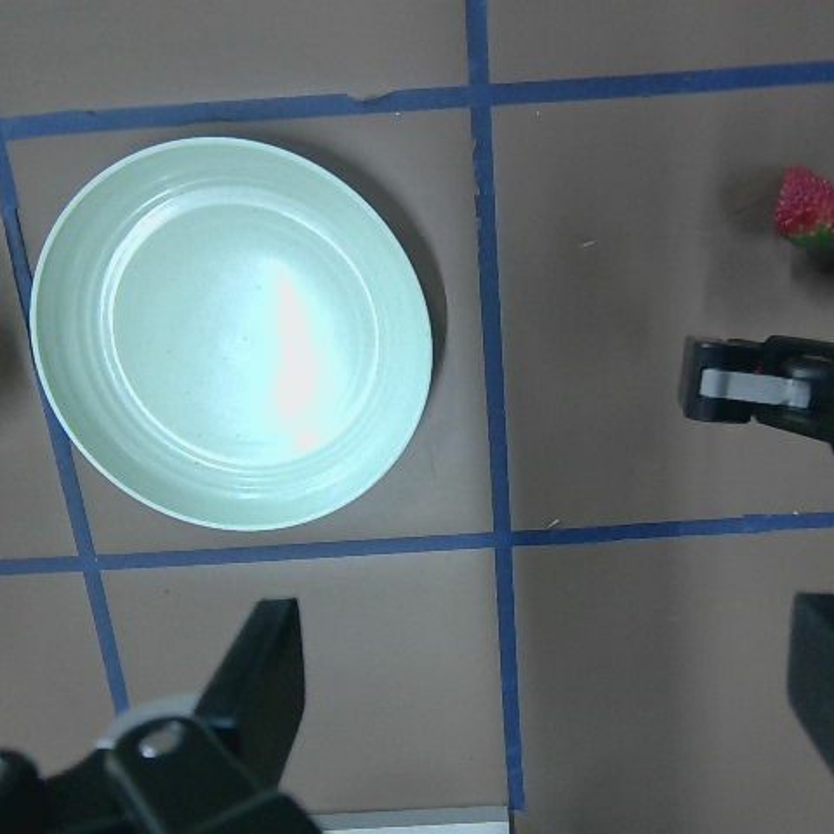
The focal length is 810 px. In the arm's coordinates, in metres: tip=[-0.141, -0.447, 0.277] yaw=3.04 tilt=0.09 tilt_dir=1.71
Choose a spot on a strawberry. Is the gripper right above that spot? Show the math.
Strawberry: at (810, 218)
Going straight down, the gripper lands at: (508, 332)
Offset right in the picture ≈ 0.142 m
Offset up in the picture ≈ 0.058 m
Picture right, in the arm's axes = (cos(yaw), sin(yaw)) = (cos(3.04), sin(3.04)) = (-0.995, 0.101)
Picture up, in the arm's axes = (-sin(yaw), cos(yaw)) = (-0.101, -0.995)
Move = offset right · picture right + offset up · picture up = 0.142 · (-0.995, 0.101) + 0.058 · (-0.101, -0.995) = (-0.147, -0.043) m
Goal = tip + move = (-0.141, -0.447) + (-0.147, -0.043) = (-0.288, -0.490) m
Distance to move = √((-0.147)² + (-0.043)²) = 0.153 m
Lined up (within 0.02 m)? 0.153 ≥ 0.02, so no
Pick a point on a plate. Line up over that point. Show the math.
Plate: at (226, 311)
Going straight down, the gripper lands at: (508, 332)
Offset right in the picture ≈ -0.145 m
Offset up in the picture ≈ 0.014 m
Picture right, in the arm's axes = (cos(yaw), sin(yaw)) = (cos(3.04), sin(3.04)) = (-0.995, 0.101)
Picture up, in the arm's axes = (-sin(yaw), cos(yaw)) = (-0.101, -0.995)
Move = offset right · picture right + offset up · picture up = -0.145 · (-0.995, 0.101) + 0.014 · (-0.101, -0.995) = (0.143, -0.029) m
Goal = tip + move = (-0.141, -0.447) + (0.143, -0.029) = (0.002, -0.476) m
Distance to move = √(0.143² + (-0.029)²) = 0.146 m
Already lined up (within 0.02 m)? 0.146 ≥ 0.02, so no
